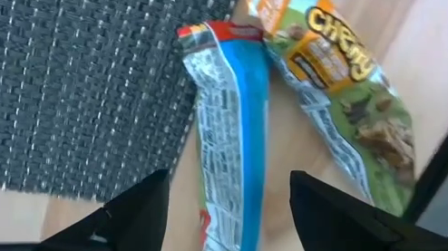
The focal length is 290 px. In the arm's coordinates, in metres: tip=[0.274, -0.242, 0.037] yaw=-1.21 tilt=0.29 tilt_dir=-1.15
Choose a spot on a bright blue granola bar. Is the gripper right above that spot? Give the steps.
Bright blue granola bar: at (229, 157)
Going straight down, the gripper lands at: (230, 182)
Gap right in the picture ≈ -0.001 m
Gap up in the picture ≈ 0.010 m
Picture right, in the arm's axes = (cos(yaw), sin(yaw)) = (cos(-1.21), sin(-1.21)) = (0.353, -0.936)
Picture up, in the arm's axes = (-sin(yaw), cos(yaw)) = (0.936, 0.353)
Move = gap right × picture right + gap up × picture up = -0.001 × (0.353, -0.936) + 0.010 × (0.936, 0.353) = (0.009, 0.004) m
New position = tip + move = (0.274, -0.242) + (0.009, 0.004) = (0.283, -0.238) m
Length of the move = √(0.009² + 0.004²) = 0.010 m
Lined up (within 0.02 m)? 0.010 < 0.02, so yes
